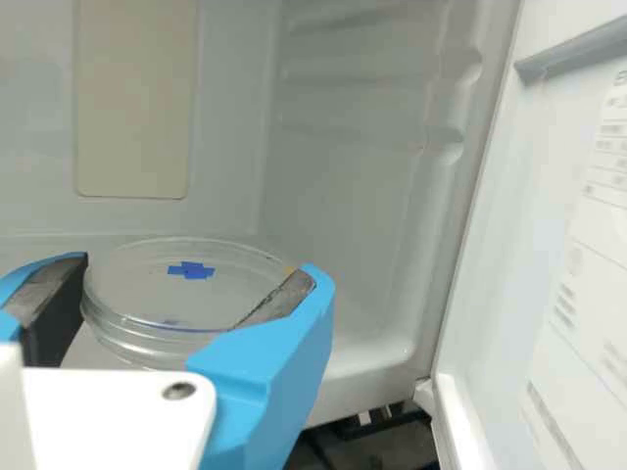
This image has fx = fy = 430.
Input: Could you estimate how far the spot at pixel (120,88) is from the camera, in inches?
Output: Around 15.9 in.
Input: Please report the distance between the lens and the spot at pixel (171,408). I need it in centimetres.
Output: Roughly 6.3 cm.
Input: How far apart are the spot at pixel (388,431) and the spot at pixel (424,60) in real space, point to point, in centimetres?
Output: 24.7 cm or so.
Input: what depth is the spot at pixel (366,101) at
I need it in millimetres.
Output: Maybe 324 mm.
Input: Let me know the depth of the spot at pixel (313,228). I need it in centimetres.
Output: Close to 39.5 cm.
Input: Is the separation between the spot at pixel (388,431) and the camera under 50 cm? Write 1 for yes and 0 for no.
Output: 1
